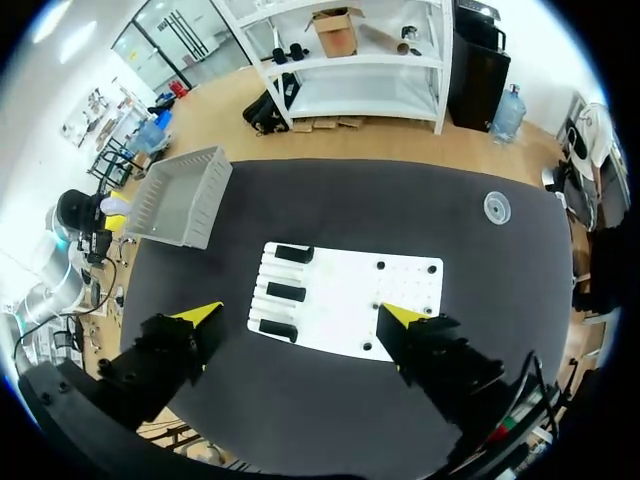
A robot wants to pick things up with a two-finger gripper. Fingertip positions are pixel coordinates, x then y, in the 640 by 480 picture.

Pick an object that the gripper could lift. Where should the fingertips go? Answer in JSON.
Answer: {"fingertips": [[287, 305], [293, 280]]}

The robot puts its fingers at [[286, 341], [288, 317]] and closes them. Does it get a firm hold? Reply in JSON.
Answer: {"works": true}

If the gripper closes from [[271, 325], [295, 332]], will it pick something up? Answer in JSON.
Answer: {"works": false, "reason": "too_narrow"}

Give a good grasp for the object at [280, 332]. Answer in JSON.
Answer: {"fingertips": [[280, 341], [285, 316]]}

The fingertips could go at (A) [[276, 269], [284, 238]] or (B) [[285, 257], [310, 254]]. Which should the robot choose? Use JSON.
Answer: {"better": "A", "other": "too_narrow"}

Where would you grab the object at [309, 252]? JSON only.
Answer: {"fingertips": [[295, 269], [300, 244]]}

